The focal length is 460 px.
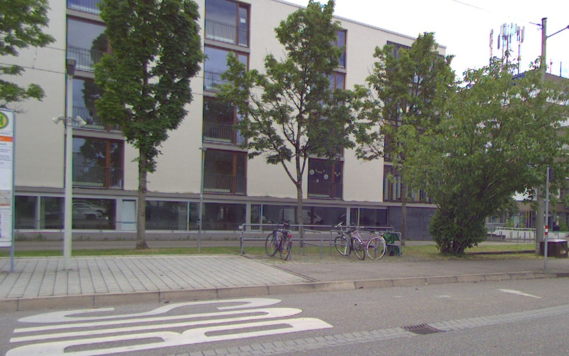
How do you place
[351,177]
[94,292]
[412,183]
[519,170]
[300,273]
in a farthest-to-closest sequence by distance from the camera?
[351,177] > [412,183] > [519,170] > [300,273] > [94,292]

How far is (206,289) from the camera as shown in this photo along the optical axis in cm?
830

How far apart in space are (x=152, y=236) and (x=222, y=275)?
14.5 m

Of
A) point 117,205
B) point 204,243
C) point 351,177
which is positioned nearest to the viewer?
point 204,243

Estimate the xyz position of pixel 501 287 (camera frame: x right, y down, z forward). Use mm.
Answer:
(4886, 2348, 9841)

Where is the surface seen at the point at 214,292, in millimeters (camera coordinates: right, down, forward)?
(-1235, 1989, 8371)

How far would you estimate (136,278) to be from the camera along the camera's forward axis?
29.5ft

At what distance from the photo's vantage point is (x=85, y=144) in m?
26.1

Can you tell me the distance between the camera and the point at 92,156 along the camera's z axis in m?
26.2

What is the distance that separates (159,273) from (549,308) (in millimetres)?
7570

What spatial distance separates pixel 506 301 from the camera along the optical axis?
332 inches

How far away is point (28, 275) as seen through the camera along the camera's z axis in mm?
8833

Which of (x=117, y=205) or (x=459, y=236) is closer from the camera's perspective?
(x=459, y=236)

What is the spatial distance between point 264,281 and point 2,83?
11976 millimetres

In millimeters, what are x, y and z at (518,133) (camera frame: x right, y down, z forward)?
(6746, -1254, 12887)

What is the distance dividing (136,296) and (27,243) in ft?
42.7

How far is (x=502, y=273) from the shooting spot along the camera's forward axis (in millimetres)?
11590

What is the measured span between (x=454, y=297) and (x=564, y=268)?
6.61 meters

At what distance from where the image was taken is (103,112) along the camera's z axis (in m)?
17.8

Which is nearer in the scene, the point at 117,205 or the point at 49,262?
the point at 49,262

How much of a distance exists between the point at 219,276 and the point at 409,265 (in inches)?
209

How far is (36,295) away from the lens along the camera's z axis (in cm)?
728

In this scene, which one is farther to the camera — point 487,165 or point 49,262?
point 487,165
